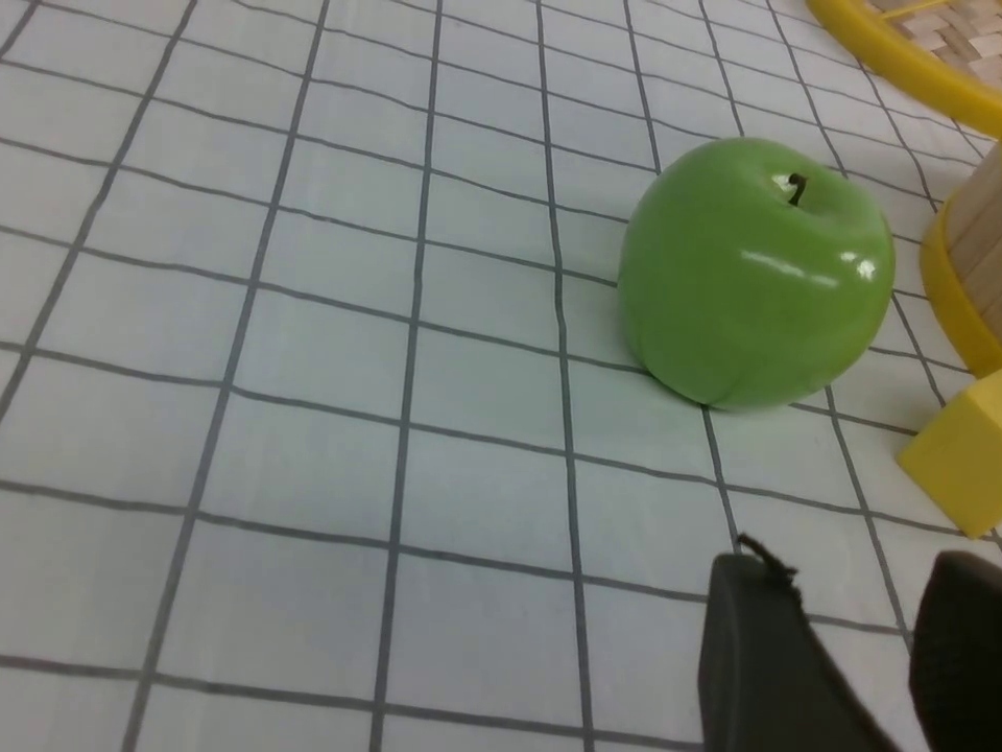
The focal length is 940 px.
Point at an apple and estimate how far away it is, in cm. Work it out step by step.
Position in the image: (759, 259)
Edge pixels: (687, 397), (814, 161)
Size in pixels = sqrt((814 - 687)^2 + (397 - 161)^2) = 268 px
Real size ≈ 7.7 cm
Depth = focal length * real size / size in pixels = 940 * 7.7 / 268 = 27.0 cm
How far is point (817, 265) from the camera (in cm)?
25.2
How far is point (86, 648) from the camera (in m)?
0.192
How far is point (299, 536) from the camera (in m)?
0.224
